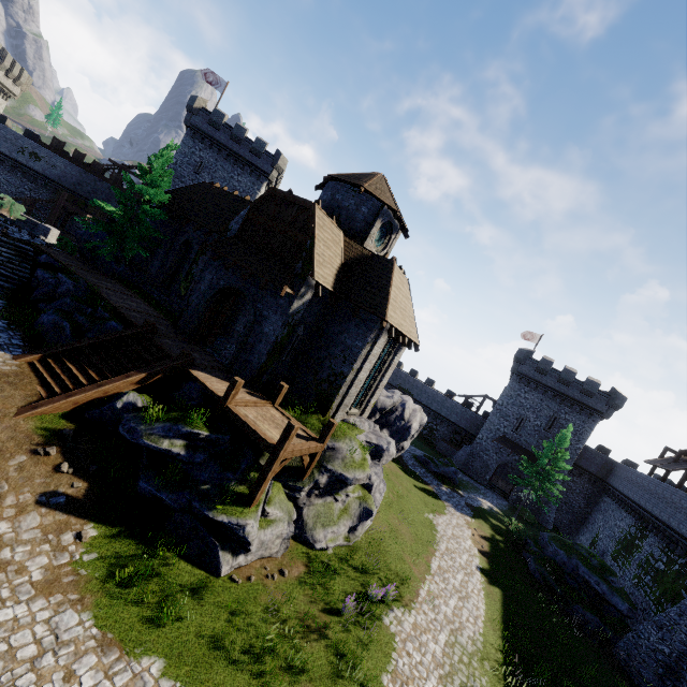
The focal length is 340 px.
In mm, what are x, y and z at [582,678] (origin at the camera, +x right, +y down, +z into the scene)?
(10815, 15190, 15555)

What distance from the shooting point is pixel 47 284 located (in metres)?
17.1

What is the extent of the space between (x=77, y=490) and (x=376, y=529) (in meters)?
13.1

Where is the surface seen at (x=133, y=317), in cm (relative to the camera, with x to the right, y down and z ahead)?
(-1028, -129, 1683)

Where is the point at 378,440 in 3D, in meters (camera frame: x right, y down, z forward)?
(1.98, 5.50, 19.45)

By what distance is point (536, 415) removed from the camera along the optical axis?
41312 millimetres

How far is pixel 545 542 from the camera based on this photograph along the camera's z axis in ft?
86.2

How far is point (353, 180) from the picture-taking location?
770 inches

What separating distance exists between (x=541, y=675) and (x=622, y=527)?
76.7 ft

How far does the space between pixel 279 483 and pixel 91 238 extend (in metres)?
20.3

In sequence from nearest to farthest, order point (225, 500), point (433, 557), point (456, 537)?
point (225, 500)
point (433, 557)
point (456, 537)

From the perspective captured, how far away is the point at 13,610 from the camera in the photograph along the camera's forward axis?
7395 mm

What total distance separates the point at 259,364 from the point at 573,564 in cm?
2582

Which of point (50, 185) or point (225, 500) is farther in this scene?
point (50, 185)

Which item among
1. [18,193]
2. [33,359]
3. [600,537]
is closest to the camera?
[33,359]

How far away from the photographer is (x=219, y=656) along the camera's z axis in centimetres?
864

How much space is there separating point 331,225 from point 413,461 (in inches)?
987

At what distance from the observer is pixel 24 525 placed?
8.81 meters

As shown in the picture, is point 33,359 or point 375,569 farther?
point 375,569

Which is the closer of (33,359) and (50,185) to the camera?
(33,359)

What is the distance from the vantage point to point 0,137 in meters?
35.4

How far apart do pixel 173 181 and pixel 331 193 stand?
2853cm

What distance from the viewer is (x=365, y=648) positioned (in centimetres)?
1109
